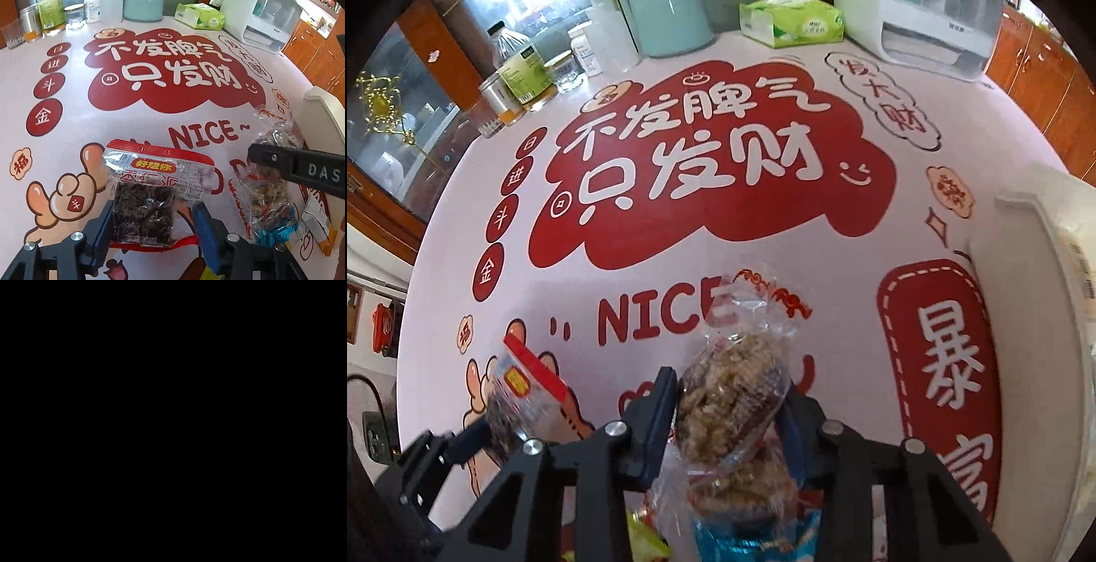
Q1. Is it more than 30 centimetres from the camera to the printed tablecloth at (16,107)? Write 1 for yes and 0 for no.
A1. 0

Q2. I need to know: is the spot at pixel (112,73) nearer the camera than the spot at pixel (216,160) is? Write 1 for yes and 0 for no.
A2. 0

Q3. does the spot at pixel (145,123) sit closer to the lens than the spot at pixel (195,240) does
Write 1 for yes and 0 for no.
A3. 0

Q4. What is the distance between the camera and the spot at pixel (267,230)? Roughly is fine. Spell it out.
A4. fourteen centimetres

